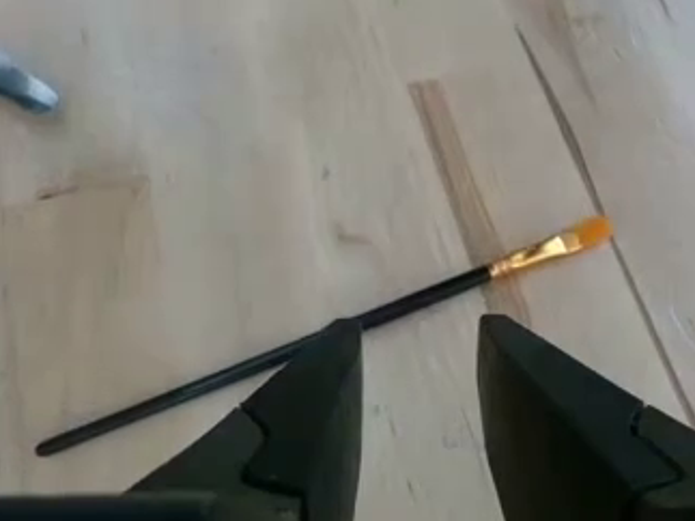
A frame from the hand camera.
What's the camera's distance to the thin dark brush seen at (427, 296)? roughly 20.3 cm
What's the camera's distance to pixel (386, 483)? roughly 18.6 cm
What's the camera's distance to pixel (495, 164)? roughly 22.0 cm
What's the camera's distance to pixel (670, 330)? roughly 20.1 cm
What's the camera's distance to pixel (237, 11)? roughly 24.2 cm
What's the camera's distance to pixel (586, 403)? roughly 7.5 cm
